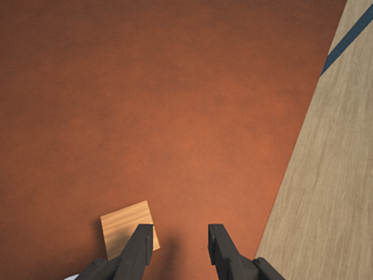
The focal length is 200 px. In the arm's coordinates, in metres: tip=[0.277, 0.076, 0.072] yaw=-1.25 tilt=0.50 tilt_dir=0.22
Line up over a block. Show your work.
Block: at (125, 226)
Going straight down, the gripper lands at: (176, 238)
Gap right in the picture ≈ -0.054 m
Gap up in the picture ≈ 0.011 m
Picture right, in the arm's axes = (cos(yaw), sin(yaw)) = (cos(-1.25), sin(-1.25)) = (0.315, -0.949)
Picture up, in the arm's axes = (-sin(yaw), cos(yaw)) = (0.949, 0.315)
Move = gap right × picture right + gap up × picture up = -0.054 × (0.315, -0.949) + 0.011 × (0.949, 0.315) = (-0.007, 0.055) m
New position = tip + move = (0.277, 0.076) + (-0.007, 0.055) = (0.270, 0.131) m
Length of the move = √((-0.007)² + 0.055²) = 0.055 m
Lined up before the move (within 0.02 m)? 0.055 ≥ 0.02, so no
